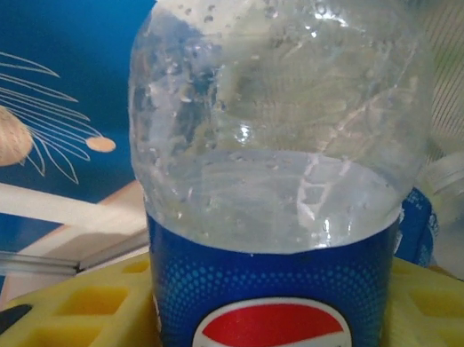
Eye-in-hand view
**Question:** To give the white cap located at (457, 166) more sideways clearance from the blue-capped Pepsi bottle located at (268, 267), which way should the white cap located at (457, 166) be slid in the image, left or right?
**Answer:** right

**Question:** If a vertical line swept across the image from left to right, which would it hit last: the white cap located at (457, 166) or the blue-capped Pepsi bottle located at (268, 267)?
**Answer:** the white cap

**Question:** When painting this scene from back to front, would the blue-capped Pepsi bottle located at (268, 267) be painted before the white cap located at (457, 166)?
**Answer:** no

